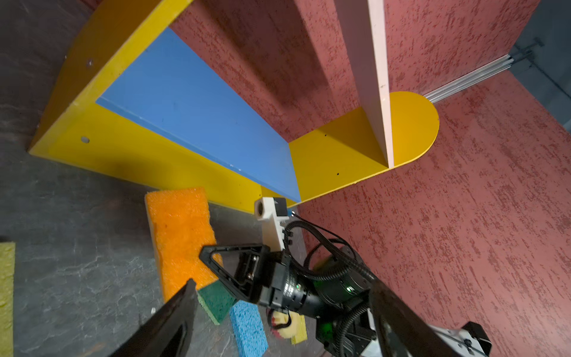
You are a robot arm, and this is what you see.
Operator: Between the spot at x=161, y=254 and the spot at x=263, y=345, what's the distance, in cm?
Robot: 36.4 centimetres
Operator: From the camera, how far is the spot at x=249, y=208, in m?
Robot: 0.589 metres
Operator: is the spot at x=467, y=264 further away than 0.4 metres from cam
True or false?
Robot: True
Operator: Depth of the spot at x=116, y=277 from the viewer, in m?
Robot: 0.277 metres
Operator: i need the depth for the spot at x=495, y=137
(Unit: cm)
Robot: 71.1 centimetres
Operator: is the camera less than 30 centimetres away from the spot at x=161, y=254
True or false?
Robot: True
